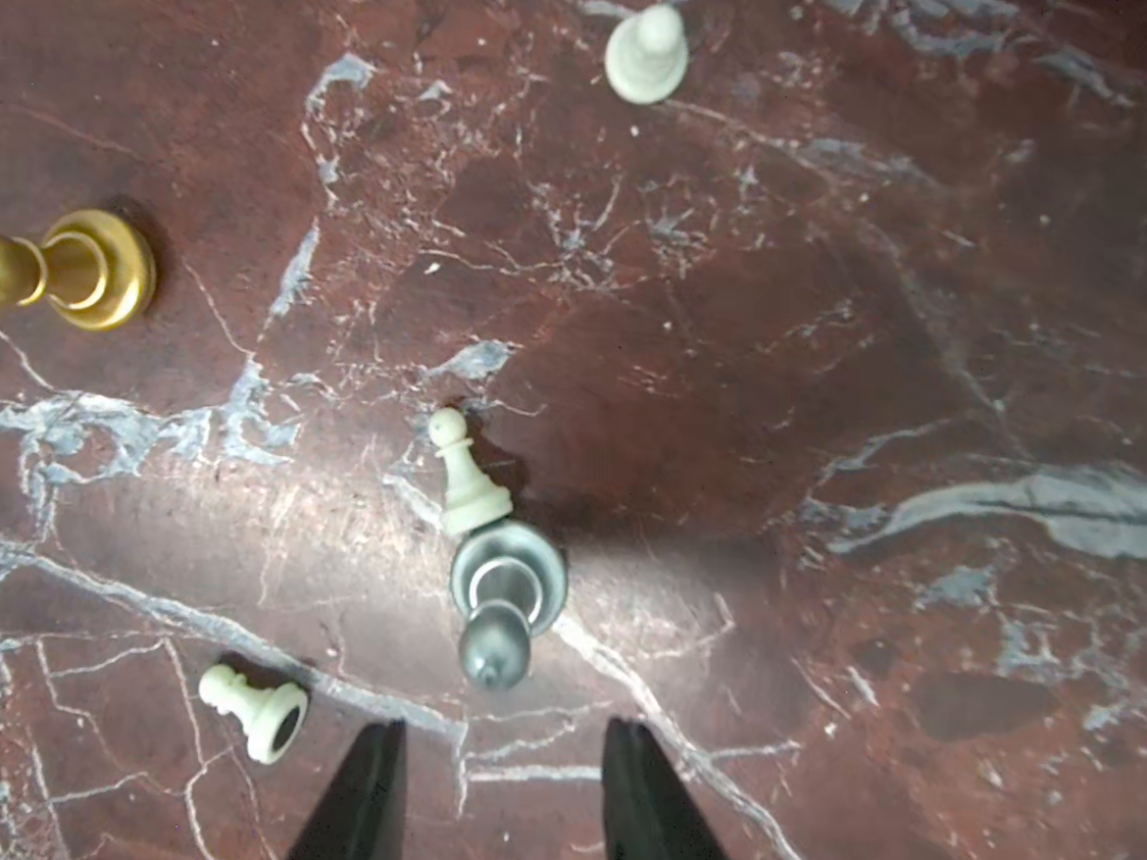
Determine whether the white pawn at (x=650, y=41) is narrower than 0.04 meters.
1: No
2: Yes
2
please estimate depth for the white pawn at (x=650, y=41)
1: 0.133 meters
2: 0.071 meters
1
